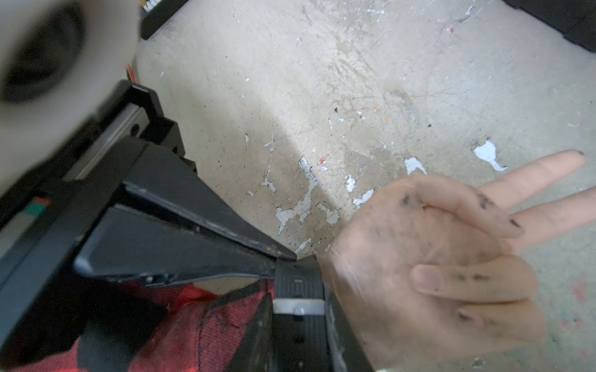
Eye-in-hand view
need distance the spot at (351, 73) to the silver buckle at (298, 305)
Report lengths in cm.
approx. 22.9 cm
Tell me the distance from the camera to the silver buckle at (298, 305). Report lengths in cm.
approx. 8.7 cm
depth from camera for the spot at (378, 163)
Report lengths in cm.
approx. 20.8 cm
